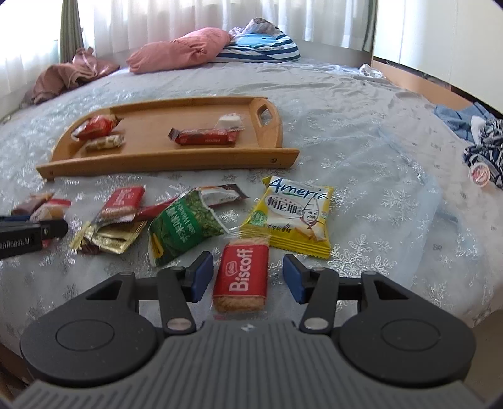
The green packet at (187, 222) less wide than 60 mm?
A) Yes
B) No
A) Yes
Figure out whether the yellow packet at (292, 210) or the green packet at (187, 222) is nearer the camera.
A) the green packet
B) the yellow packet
A) the green packet
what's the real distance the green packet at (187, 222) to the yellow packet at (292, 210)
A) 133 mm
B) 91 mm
B) 91 mm
